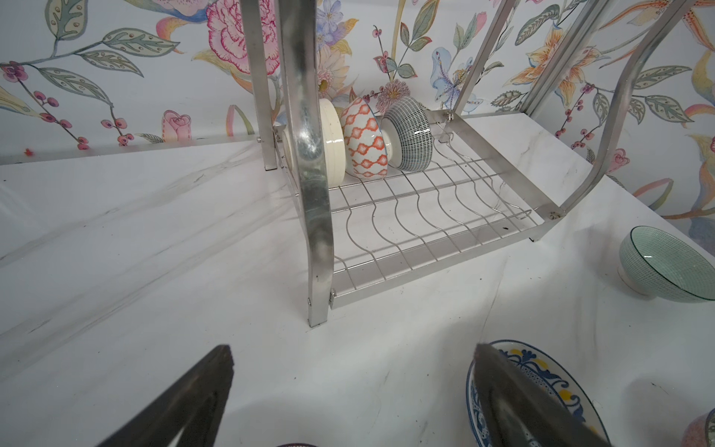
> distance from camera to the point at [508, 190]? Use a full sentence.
Relative to the camera, the point at [508, 190] sits at a depth of 49.6 cm.
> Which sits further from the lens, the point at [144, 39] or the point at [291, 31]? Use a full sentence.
In terms of distance to the camera, between the point at [291, 31] and the point at [144, 39] the larger belongs to the point at [144, 39].
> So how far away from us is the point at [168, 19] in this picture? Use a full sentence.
The distance between the lens and the point at [168, 19] is 36.2 cm.
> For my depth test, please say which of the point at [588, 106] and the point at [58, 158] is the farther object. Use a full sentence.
Between the point at [588, 106] and the point at [58, 158], the one lying at greater depth is the point at [588, 106].
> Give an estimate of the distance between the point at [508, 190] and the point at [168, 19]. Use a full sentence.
The actual distance between the point at [508, 190] and the point at [168, 19] is close to 62.9 cm.
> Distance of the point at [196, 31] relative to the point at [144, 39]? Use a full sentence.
From the point at [144, 39] to the point at [196, 31] it is 7.2 cm.
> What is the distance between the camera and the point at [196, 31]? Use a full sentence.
The point at [196, 31] appears at a camera distance of 38.3 cm.
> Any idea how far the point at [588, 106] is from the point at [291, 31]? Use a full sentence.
The real-world distance between the point at [588, 106] and the point at [291, 31] is approximately 84.2 cm.
